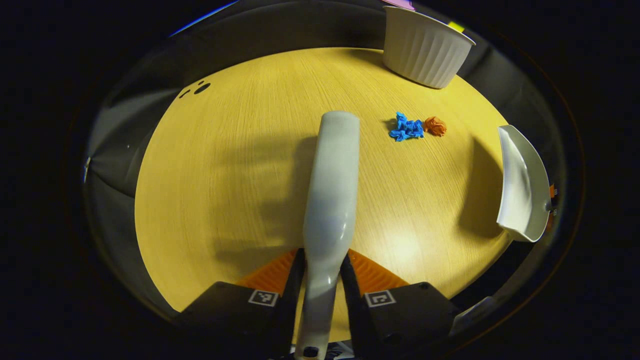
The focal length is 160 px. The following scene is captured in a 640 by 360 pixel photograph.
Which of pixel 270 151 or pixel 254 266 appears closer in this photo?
pixel 254 266

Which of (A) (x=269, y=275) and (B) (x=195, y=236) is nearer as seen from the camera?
(A) (x=269, y=275)

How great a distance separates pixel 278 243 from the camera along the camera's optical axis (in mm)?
144

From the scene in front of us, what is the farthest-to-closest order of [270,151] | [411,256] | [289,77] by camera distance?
[289,77] > [270,151] > [411,256]

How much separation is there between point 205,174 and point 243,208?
8.2 cm

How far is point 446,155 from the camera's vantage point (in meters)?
0.17

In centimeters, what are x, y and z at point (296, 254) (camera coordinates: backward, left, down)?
(-11.7, 1.9, 6.6)

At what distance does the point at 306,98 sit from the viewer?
0.20 m

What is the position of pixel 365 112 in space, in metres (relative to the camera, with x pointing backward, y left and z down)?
(-0.192, -0.062, -0.109)

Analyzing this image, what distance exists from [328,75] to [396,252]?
0.32m

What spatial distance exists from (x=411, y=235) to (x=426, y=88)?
327 millimetres

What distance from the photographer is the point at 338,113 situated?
11.5 cm

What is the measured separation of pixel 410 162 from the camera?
16.9 cm

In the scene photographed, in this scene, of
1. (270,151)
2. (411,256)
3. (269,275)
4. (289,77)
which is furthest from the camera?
(289,77)

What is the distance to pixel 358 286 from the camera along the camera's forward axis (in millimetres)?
76

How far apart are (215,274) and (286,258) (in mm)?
111

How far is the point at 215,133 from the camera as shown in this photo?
0.632 feet

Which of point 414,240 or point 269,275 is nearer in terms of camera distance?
point 269,275

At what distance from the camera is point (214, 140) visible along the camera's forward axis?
18.8 cm

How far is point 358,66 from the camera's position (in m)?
0.25

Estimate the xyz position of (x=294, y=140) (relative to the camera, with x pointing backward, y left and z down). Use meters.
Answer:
(-0.181, 0.030, -0.057)

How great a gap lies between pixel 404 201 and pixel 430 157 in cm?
8.3

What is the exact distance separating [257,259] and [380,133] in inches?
8.48
